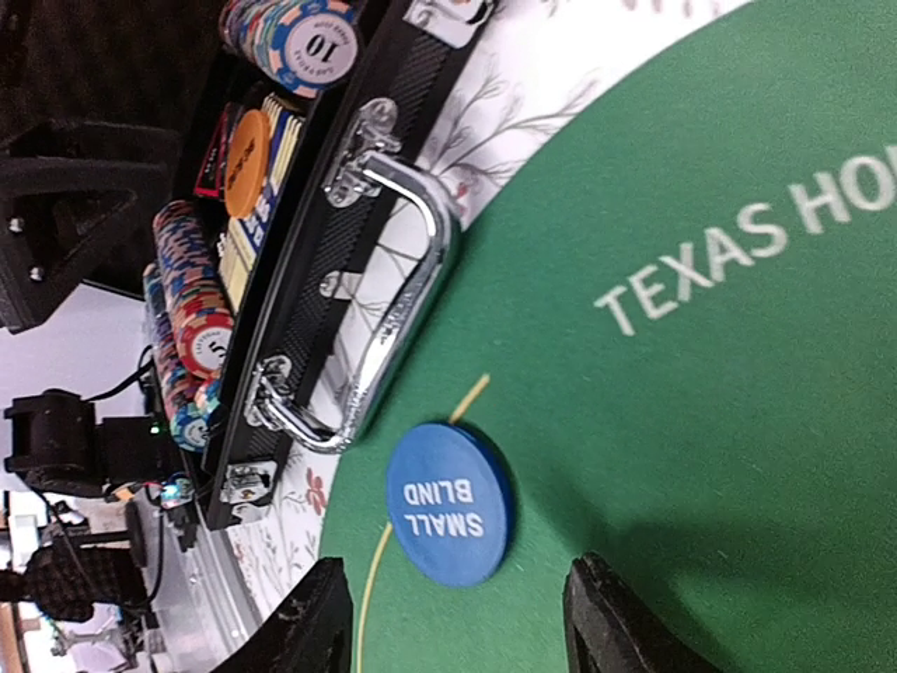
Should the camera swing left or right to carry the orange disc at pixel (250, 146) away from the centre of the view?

right

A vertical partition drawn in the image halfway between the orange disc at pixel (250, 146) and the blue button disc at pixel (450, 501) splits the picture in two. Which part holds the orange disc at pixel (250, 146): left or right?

left

